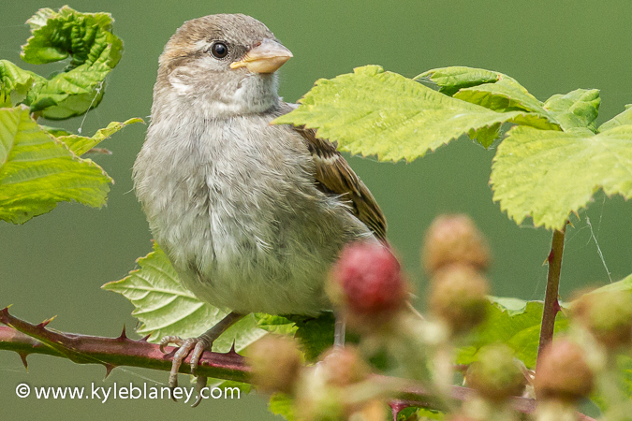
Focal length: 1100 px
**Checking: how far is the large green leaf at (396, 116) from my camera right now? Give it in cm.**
Roughly 30.1cm.

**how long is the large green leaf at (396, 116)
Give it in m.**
Somewhere around 0.075m.

